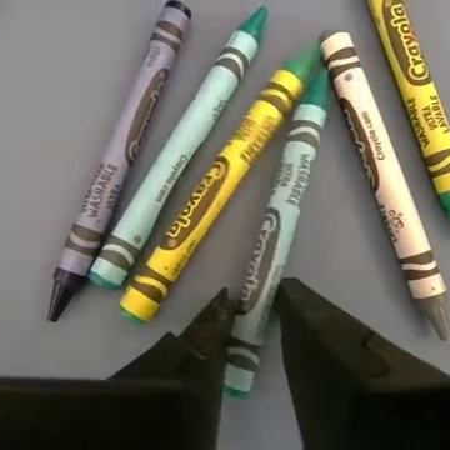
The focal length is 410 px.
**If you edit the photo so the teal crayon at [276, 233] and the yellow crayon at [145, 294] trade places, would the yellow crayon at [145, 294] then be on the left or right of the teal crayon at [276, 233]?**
Right

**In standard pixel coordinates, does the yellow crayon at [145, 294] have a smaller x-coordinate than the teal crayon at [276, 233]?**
Yes

